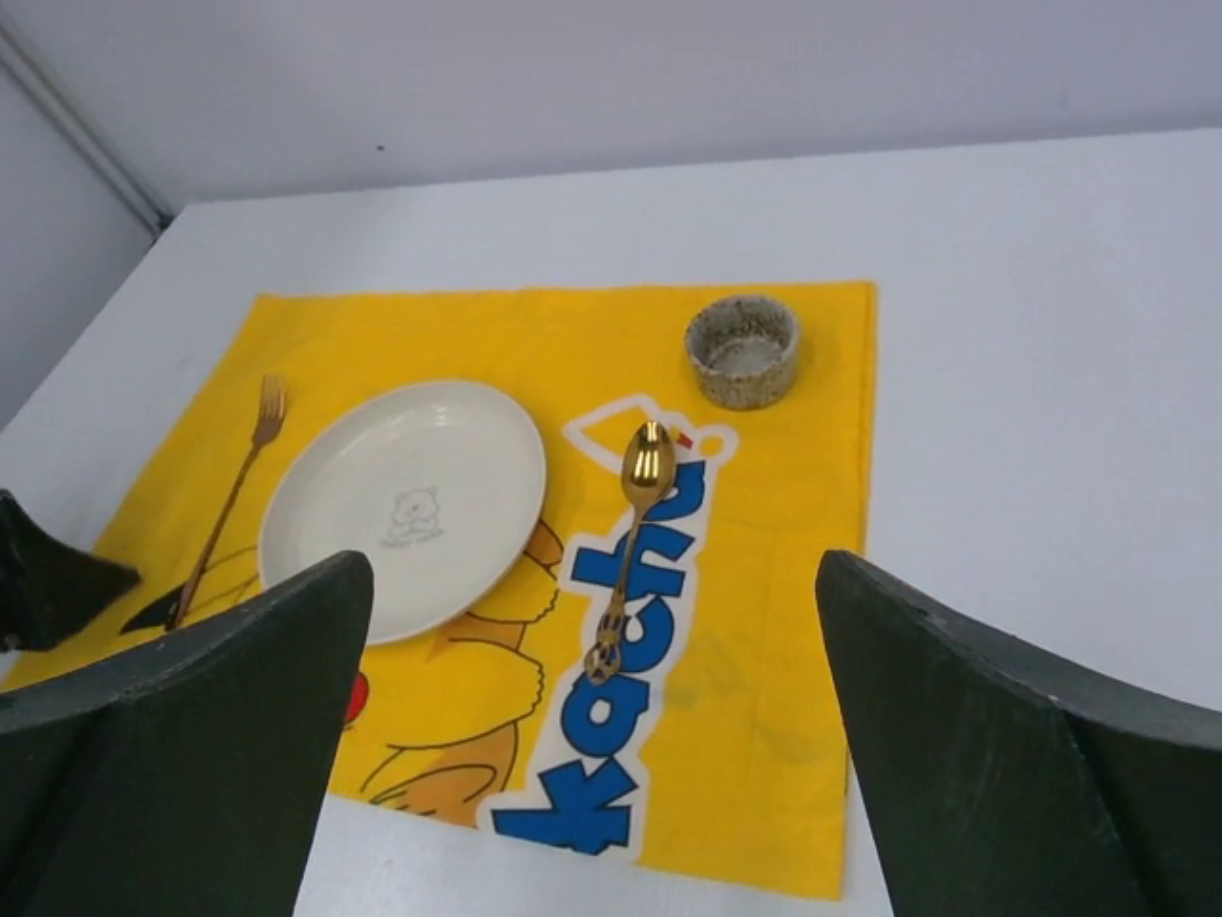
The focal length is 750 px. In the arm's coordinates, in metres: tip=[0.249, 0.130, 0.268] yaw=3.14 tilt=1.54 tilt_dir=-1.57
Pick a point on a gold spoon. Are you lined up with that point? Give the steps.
Gold spoon: at (646, 476)
Spot straight below the gripper: (734, 841)
Gap right in the picture ≈ -0.029 m
Gap up in the picture ≈ 0.201 m
Picture right, in the arm's axes = (cos(yaw), sin(yaw)) = (cos(3.14), sin(3.14)) = (-1.000, 0.002)
Picture up, in the arm's axes = (-sin(yaw), cos(yaw)) = (-0.002, -1.000)
Move = gap right × picture right + gap up × picture up = -0.029 × (-1.000, 0.002) + 0.201 × (-0.002, -1.000) = (0.029, -0.201) m
Target = tip + move = (0.249, 0.130) + (0.029, -0.201) = (0.278, -0.071) m
Length of the move = √(0.029² + (-0.201)²) = 0.203 m
Lined up (within 0.02 m)? 0.203 ≥ 0.02, so no
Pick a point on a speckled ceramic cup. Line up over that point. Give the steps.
Speckled ceramic cup: at (739, 339)
Spot straight below the gripper: (734, 841)
Gap right in the picture ≈ 0.039 m
Gap up in the picture ≈ 0.308 m
Picture right, in the arm's axes = (cos(yaw), sin(yaw)) = (cos(3.14), sin(3.14)) = (-1.000, 0.002)
Picture up, in the arm's axes = (-sin(yaw), cos(yaw)) = (-0.002, -1.000)
Move = gap right × picture right + gap up × picture up = 0.039 × (-1.000, 0.002) + 0.308 × (-0.002, -1.000) = (-0.040, -0.308) m
Target = tip + move = (0.249, 0.130) + (-0.040, -0.308) = (0.209, -0.178) m
Length of the move = √((-0.040)² + (-0.308)²) = 0.311 m
Lined up to begin with (within 0.02 m)? 0.311 ≥ 0.02, so no
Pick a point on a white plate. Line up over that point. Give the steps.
White plate: at (426, 478)
Spot straight below the gripper: (734, 841)
Gap right in the picture ≈ -0.185 m
Gap up in the picture ≈ 0.239 m
Picture right, in the arm's axes = (cos(yaw), sin(yaw)) = (cos(3.14), sin(3.14)) = (-1.000, 0.002)
Picture up, in the arm's axes = (-sin(yaw), cos(yaw)) = (-0.002, -1.000)
Move = gap right × picture right + gap up × picture up = -0.185 × (-1.000, 0.002) + 0.239 × (-0.002, -1.000) = (0.185, -0.239) m
Target = tip + move = (0.249, 0.130) + (0.185, -0.239) = (0.434, -0.109) m
Length of the move = √(0.185² + (-0.239)²) = 0.302 m
Lined up to begin with (within 0.02 m)? 0.302 ≥ 0.02, so no
